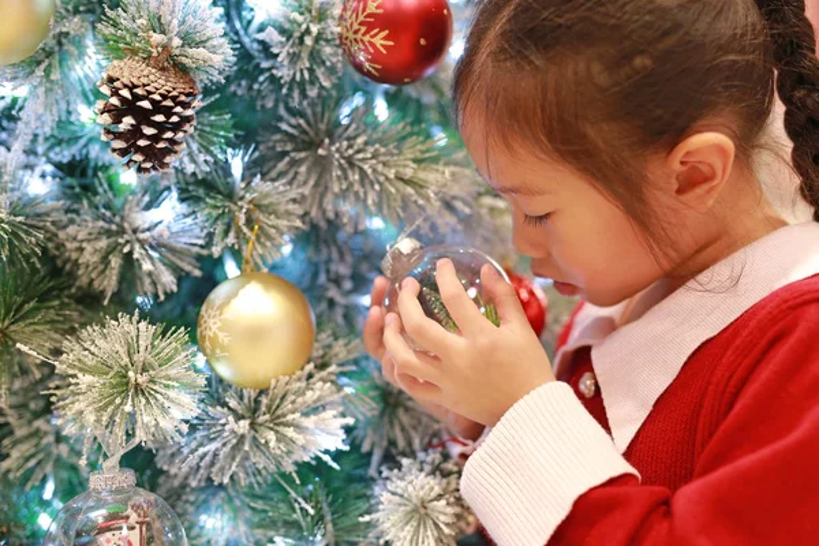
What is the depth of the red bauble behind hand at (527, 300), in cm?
87.2
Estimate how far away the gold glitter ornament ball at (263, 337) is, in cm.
70.7
